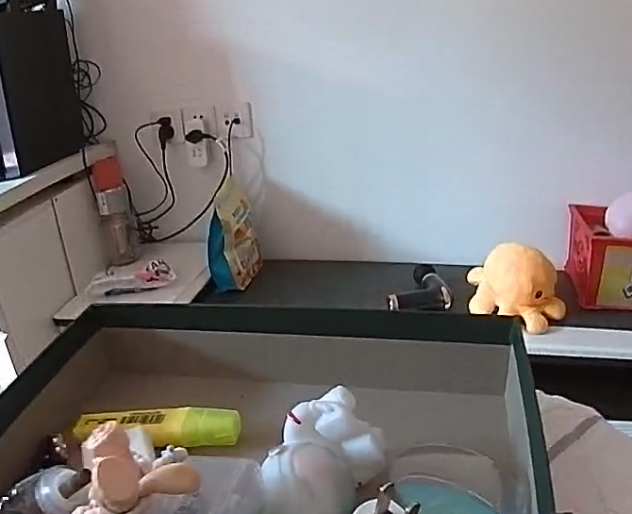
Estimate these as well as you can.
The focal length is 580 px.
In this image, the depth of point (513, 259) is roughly 41.2 in.
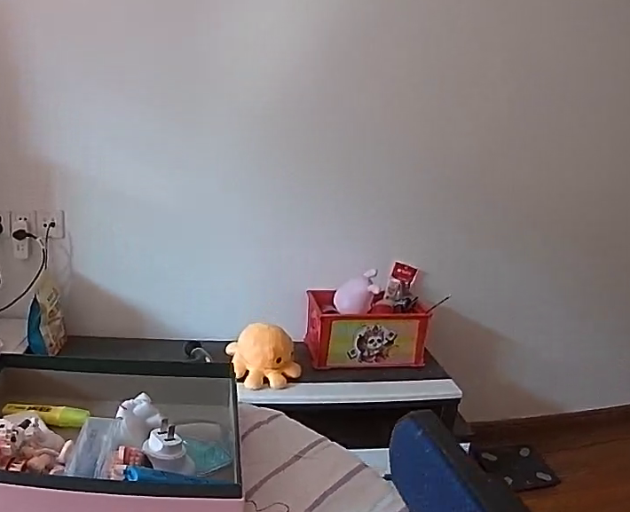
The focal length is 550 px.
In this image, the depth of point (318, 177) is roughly 62.7 in.
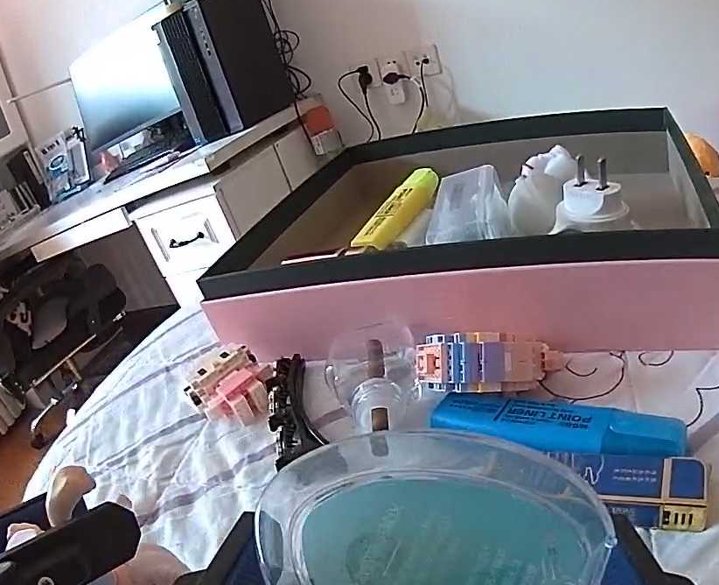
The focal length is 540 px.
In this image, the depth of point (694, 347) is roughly 8.2 in.
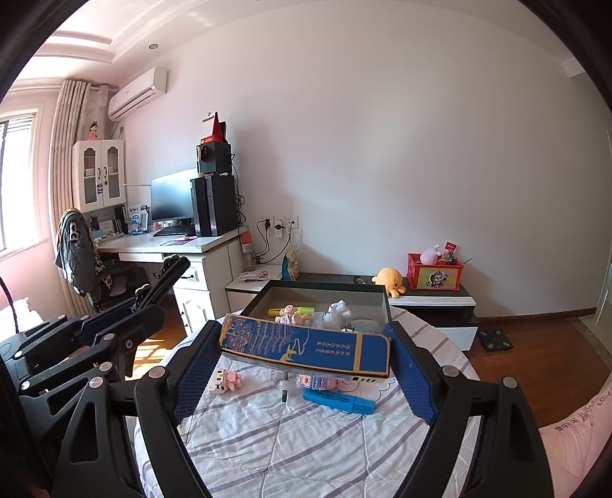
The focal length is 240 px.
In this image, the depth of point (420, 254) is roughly 54.9 in.
